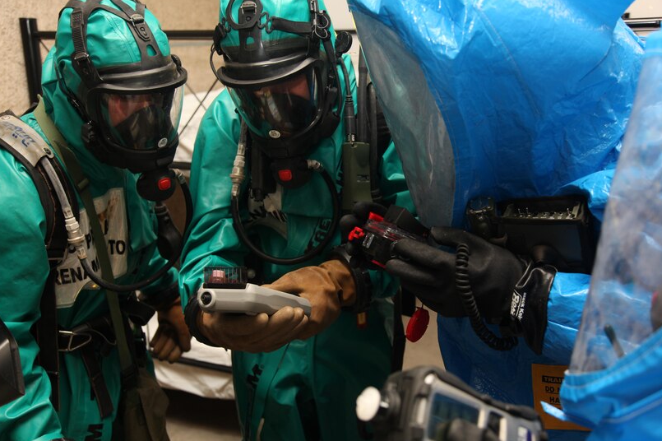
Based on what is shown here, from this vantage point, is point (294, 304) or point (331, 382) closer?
point (294, 304)

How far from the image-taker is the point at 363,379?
1708 millimetres

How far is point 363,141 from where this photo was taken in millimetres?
1519

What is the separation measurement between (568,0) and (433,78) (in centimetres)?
23

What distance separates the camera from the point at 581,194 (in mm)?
1045

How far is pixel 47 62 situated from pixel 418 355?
2.16 meters

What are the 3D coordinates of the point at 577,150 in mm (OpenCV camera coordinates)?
(412, -117, 1067)

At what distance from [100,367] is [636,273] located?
1.31m

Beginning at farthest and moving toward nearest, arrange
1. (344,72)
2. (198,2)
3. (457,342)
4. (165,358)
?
(198,2) → (165,358) → (344,72) → (457,342)

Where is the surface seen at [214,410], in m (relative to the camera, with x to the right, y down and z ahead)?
(-0.53, 0.87, 2.91)

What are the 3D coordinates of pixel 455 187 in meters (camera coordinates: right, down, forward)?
(0.22, -0.06, 1.12)

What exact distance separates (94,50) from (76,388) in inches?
31.5

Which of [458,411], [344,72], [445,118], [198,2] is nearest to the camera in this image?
[458,411]

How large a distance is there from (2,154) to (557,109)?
3.66 ft

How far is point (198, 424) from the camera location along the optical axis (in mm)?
2806

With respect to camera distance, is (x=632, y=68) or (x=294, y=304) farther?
(x=294, y=304)

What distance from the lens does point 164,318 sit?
1937 mm

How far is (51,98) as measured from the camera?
1512 millimetres

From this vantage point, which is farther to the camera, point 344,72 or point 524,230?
point 344,72

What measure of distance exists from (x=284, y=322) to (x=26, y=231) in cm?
57

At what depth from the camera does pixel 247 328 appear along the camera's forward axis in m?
1.33

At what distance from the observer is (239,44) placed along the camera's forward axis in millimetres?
1421

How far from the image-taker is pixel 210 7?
13.6ft
